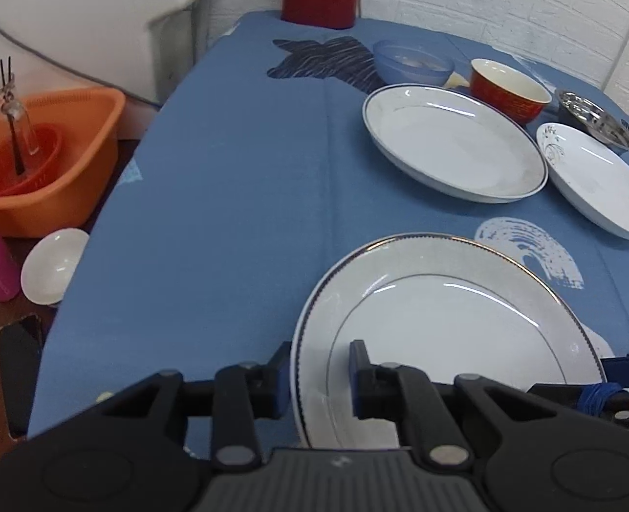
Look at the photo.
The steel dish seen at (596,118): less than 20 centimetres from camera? No
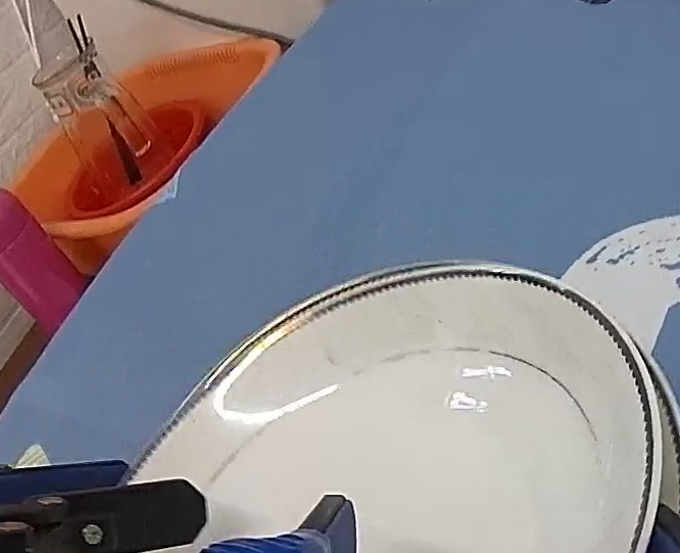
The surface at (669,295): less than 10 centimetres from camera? No
